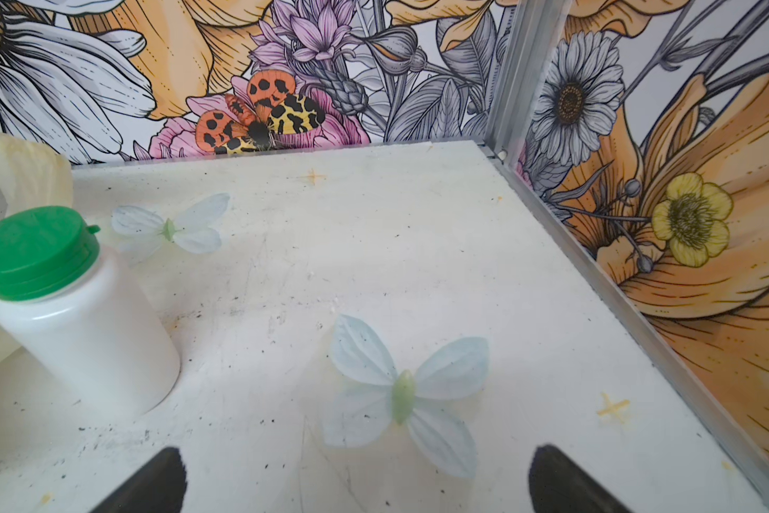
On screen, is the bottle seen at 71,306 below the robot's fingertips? No.
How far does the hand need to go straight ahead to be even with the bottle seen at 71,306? It's 6.2 centimetres.
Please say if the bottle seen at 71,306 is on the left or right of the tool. The answer is left.
